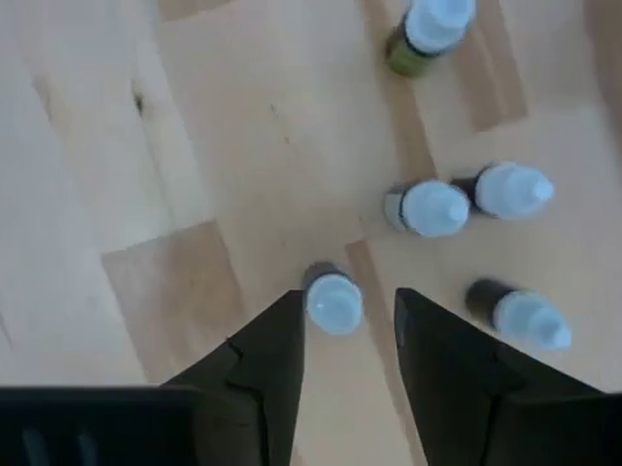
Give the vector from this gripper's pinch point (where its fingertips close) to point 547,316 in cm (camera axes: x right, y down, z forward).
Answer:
(6.4, 0.6, 2.2)

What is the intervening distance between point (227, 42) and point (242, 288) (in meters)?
0.093

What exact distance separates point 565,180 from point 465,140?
46mm

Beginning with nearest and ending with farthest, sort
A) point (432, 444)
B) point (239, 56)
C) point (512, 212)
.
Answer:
point (432, 444), point (512, 212), point (239, 56)

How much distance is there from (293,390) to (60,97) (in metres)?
0.139

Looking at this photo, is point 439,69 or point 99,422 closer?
point 99,422

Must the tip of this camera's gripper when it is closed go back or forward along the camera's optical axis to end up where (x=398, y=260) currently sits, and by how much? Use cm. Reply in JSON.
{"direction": "forward", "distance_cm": 5.9}

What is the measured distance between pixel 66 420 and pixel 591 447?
0.048 metres

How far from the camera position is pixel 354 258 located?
16.7cm

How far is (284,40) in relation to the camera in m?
0.158

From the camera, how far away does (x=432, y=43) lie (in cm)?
13.1

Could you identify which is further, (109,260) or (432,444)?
(109,260)

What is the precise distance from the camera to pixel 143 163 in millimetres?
158

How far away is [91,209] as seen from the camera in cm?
15.8

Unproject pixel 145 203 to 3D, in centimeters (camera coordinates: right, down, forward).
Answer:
(-6.3, -1.1, 16.0)

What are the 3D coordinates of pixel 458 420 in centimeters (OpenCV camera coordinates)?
(2.4, 3.1, 6.8)

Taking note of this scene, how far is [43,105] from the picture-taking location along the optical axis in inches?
6.07

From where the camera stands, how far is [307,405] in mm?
171

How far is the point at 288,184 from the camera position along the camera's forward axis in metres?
0.163

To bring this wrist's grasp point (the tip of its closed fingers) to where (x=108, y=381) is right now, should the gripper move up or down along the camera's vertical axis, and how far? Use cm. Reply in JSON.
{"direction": "down", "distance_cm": 3.8}

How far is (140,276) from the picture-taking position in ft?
0.531

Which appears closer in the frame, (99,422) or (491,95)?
(99,422)

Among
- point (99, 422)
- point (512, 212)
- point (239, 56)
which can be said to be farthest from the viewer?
point (239, 56)

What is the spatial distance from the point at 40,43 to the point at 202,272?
0.334ft

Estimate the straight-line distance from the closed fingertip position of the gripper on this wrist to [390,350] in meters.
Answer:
0.071

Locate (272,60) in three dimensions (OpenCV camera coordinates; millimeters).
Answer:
(-14, -65, 158)

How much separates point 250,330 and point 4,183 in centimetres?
13.3
